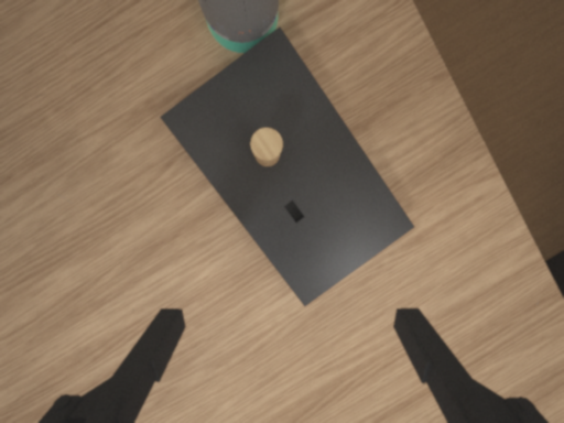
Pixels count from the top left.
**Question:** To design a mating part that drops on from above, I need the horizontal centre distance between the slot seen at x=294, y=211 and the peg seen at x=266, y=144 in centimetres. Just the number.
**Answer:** 4.8

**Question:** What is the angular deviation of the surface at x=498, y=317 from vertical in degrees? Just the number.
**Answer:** 90

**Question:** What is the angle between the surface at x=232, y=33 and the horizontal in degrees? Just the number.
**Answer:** 90

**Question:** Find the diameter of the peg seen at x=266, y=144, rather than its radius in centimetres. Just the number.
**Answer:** 1.8

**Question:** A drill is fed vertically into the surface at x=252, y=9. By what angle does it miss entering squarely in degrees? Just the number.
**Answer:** 90

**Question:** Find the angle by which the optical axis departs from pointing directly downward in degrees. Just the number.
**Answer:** 6

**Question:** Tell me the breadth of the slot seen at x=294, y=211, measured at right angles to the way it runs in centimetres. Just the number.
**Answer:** 0.8

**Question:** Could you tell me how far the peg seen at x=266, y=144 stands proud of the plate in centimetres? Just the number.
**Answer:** 4.3

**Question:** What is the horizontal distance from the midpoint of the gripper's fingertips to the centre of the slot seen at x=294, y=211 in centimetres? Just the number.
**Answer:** 4.9

